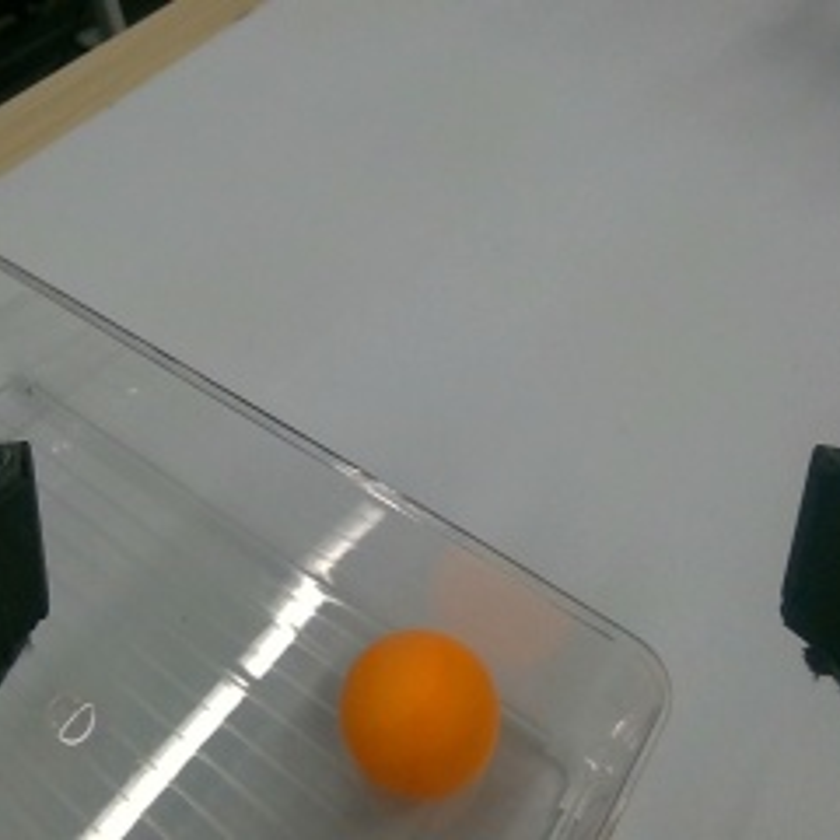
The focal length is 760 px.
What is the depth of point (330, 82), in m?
0.43
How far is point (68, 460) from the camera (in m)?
0.28
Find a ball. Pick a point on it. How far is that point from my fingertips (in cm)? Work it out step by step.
Where the fingertips would meet: pixel (411, 470), depth ≈ 11.4 cm
Ball: pixel (418, 715), depth ≈ 17.7 cm
Ahead = object depth - fingertip depth = 17.7 - 11.4 = 6.3 cm
Right of the fingertips ≈ 0.7 cm
Down from the fingertips ≈ 6.2 cm
Straight-line distance = sqrt(ahead^2 + right^2 + down^2) = sqrt(6.3^2 + 0.7^2 + 6.2^2) = 8.9 cm
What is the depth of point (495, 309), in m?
0.31
